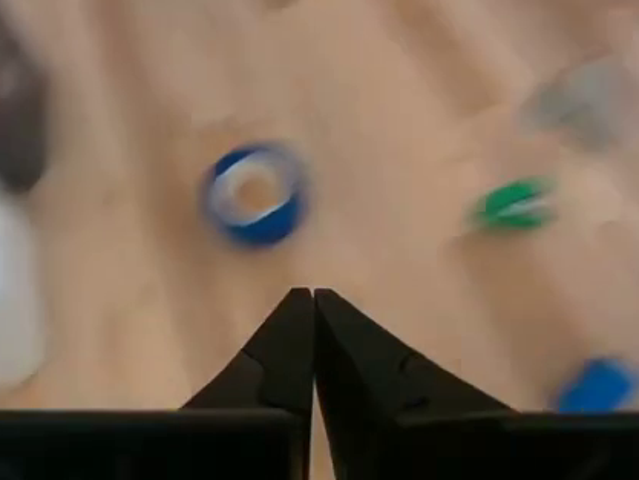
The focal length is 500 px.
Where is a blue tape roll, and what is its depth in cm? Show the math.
Location: (259, 227)
Edge pixels: (254, 144), (254, 246)
Span in pixels = 246 - 144 = 102 px
Real span ≈ 6.5 cm
Depth = focal length · real span / span in pixels = 500 · 6.5 / 102 = 31.9 cm
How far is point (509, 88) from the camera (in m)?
0.34
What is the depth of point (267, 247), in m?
0.32
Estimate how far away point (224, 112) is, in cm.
36.1
